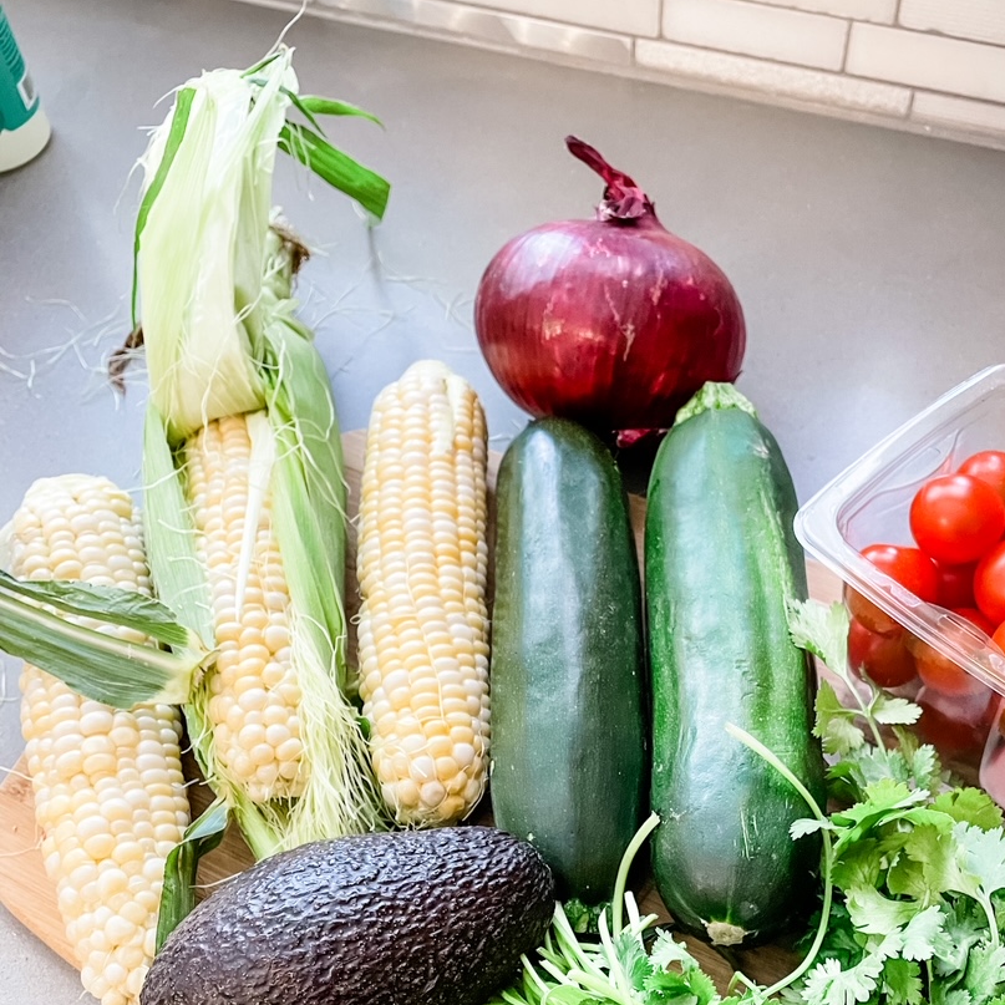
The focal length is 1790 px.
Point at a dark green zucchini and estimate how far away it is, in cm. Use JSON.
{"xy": [726, 675], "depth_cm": 54.7}
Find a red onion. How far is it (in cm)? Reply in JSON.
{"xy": [608, 314], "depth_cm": 61.1}
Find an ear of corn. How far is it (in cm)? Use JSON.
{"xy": [245, 471], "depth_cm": 60.5}
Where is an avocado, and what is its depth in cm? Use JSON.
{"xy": [336, 964], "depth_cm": 48.7}
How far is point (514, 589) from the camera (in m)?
0.583
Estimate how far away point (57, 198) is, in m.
0.773
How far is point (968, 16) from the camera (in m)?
0.726
